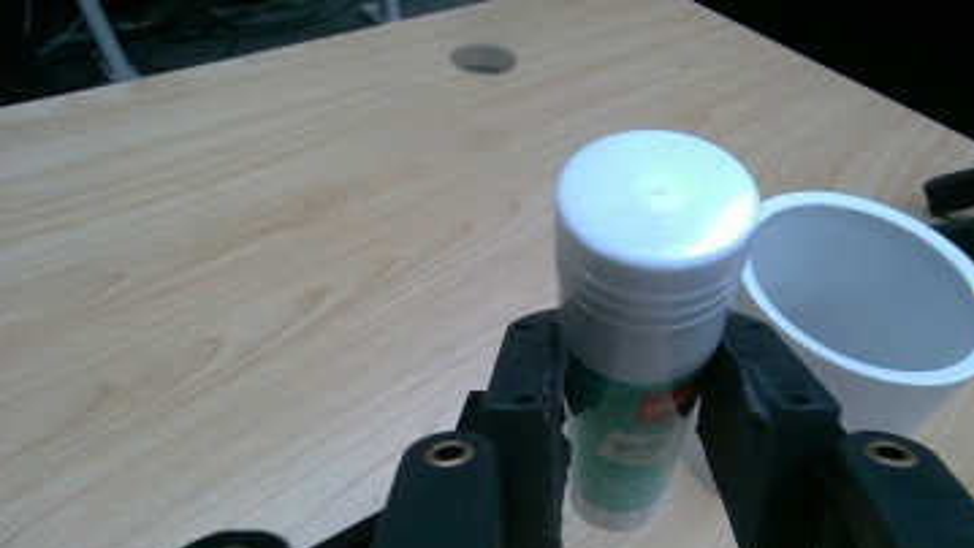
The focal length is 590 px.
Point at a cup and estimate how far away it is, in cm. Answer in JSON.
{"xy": [877, 299], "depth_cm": 22.4}
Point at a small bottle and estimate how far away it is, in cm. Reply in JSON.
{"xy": [657, 215], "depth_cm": 7.5}
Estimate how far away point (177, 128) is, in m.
0.350
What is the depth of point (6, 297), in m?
0.258
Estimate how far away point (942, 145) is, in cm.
44.5
